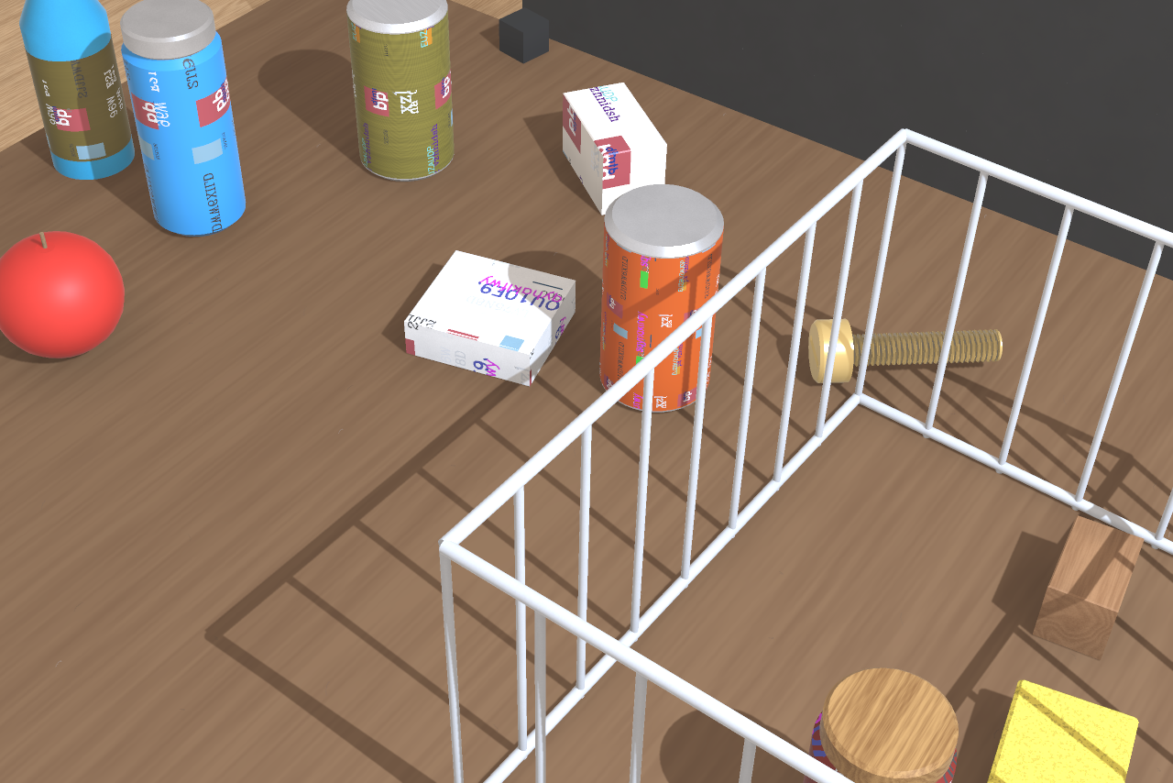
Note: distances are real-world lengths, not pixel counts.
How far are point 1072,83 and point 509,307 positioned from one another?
587 mm

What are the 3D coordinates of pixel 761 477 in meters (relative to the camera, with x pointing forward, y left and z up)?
(0.916, -0.099, -0.048)

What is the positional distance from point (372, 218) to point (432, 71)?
4.15 inches

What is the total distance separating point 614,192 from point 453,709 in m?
0.487

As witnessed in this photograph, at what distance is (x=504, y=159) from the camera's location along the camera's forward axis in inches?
45.02

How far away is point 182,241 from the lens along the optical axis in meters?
1.068

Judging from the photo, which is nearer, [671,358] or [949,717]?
[949,717]

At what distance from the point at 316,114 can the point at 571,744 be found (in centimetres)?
57.9

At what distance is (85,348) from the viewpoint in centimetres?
96.2

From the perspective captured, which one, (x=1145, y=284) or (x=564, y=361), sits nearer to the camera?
(x=1145, y=284)

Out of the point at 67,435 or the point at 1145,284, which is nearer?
the point at 1145,284

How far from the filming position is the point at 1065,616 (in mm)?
816

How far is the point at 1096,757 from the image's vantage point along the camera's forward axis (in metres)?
0.747

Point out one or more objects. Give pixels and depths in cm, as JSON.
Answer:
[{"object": "box", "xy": [611, 142], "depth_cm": 107.5}]

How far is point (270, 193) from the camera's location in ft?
3.637

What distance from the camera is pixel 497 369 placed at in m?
0.968

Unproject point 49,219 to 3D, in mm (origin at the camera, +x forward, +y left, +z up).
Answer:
(1083, 358, 115)

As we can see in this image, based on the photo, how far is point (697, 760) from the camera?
77.5 cm
